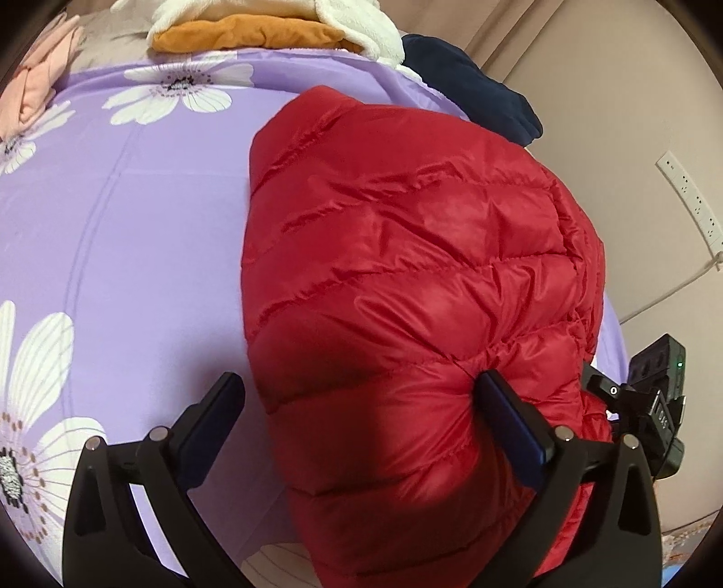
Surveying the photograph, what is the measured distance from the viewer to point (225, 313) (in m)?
0.15

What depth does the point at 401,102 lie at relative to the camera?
0.36 meters

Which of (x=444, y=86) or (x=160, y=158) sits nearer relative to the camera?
(x=160, y=158)

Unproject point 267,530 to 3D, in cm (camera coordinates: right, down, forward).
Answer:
(-5.1, 12.2, 10.3)

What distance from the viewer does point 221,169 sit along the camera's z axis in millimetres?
202

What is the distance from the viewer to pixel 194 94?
0.23m

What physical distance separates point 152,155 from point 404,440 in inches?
11.60

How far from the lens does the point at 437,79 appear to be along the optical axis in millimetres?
378

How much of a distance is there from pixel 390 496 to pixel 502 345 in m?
0.07

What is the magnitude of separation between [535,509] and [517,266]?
0.09 meters

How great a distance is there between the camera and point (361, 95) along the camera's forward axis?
13.32 inches

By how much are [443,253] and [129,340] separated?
0.17 m

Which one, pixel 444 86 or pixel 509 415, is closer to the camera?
pixel 509 415

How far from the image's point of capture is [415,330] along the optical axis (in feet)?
0.27

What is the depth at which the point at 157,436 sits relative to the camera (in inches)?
2.39

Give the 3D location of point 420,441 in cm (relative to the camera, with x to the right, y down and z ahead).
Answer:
(1.8, 4.3, 7.7)

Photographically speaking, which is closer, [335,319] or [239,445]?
[335,319]

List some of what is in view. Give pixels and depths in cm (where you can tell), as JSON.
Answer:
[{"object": "dark navy garment", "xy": [475, 91], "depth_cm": 37.7}, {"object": "purple flowered bedsheet", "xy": [135, 225], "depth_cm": 14.8}, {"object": "power strip", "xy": [691, 199]}, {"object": "orange garment", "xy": [248, 33]}, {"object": "white fleece", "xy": [361, 27]}]
